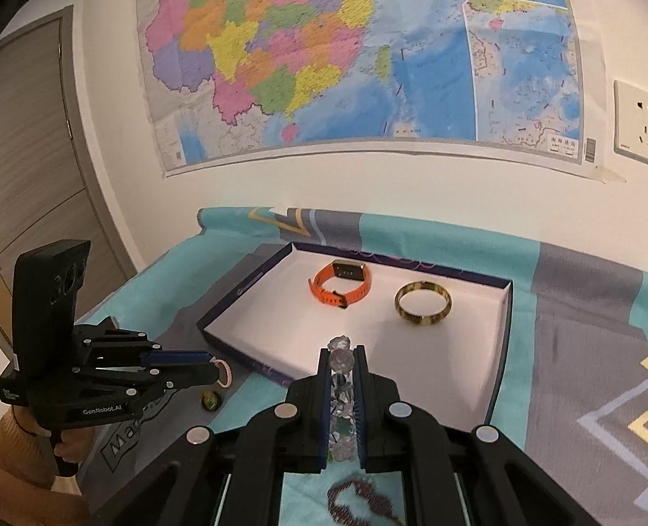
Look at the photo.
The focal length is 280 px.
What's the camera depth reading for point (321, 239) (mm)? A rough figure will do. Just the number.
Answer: 471
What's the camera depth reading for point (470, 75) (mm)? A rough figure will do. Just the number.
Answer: 237
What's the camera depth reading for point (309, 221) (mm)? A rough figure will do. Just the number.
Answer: 463
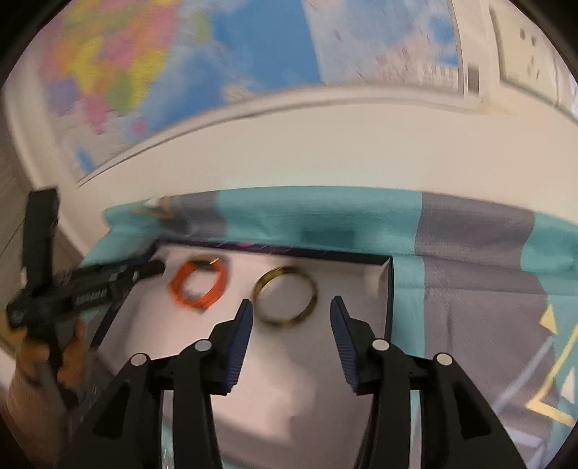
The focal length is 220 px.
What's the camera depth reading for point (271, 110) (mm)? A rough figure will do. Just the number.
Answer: 193
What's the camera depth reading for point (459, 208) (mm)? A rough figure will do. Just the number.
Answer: 180
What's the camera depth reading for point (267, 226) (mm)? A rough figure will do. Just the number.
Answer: 282
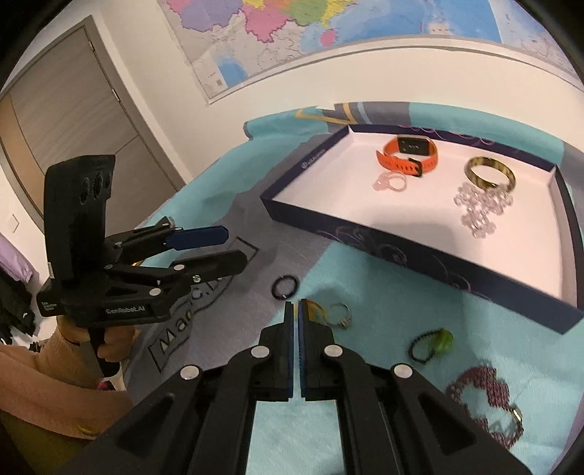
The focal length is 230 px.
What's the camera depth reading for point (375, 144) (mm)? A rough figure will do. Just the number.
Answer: 272
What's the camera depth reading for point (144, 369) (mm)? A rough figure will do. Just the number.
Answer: 166
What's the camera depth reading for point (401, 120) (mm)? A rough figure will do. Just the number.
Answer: 274
